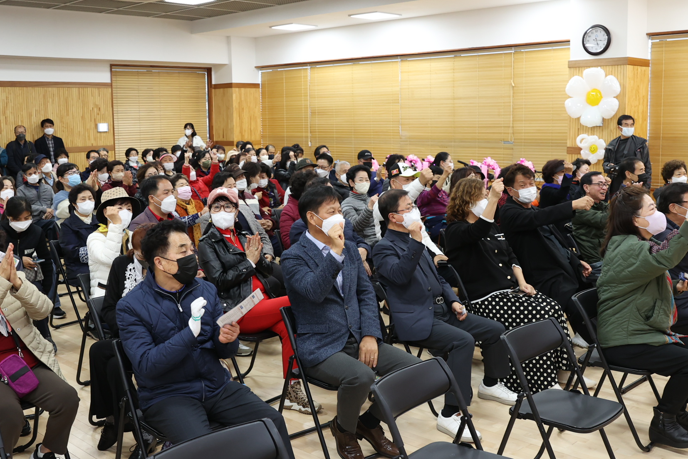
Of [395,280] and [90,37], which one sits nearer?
[395,280]

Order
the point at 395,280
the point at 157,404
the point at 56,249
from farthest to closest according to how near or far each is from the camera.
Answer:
the point at 56,249, the point at 395,280, the point at 157,404

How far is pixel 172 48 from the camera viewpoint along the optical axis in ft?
46.5

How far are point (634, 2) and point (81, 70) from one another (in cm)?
962

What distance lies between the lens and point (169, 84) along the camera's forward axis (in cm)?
1482

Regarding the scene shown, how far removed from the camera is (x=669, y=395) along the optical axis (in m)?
3.93

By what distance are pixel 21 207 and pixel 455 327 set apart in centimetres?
310

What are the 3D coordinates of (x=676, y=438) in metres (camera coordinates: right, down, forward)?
(1.79, 1.12, 3.90)

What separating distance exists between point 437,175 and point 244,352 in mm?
2554

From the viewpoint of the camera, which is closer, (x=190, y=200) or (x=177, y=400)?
(x=177, y=400)

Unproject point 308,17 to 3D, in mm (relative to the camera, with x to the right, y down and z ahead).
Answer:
(-630, -3720, 12409)

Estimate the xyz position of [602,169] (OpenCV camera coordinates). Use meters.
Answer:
(3.40, -0.79, 9.46)

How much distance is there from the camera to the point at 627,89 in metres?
9.45

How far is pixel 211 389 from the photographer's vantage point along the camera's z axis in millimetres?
3241

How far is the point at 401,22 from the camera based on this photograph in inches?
503

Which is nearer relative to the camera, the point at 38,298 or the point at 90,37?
the point at 38,298

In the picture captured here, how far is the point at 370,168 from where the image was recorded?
25.5 ft

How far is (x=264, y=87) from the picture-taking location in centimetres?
1555

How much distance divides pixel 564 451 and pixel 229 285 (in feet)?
7.26

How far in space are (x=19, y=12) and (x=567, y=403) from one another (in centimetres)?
1174

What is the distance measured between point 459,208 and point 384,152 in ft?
29.9

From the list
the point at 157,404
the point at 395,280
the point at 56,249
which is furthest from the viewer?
the point at 56,249

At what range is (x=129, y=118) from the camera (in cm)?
1423
